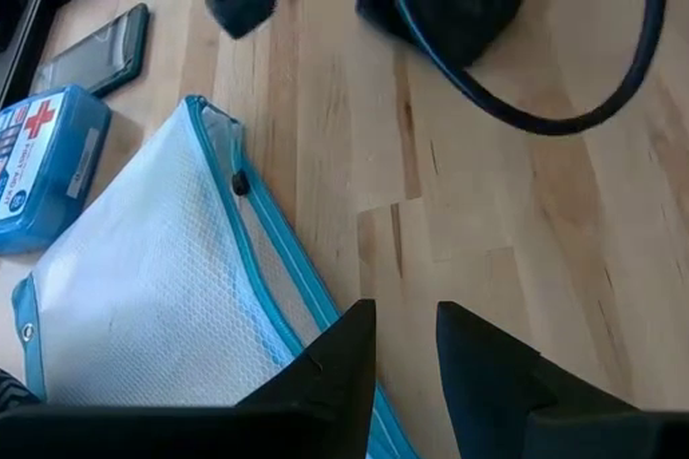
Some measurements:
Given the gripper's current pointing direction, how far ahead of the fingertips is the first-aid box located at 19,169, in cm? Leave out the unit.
29.6
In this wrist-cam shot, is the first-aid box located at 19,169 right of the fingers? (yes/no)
no
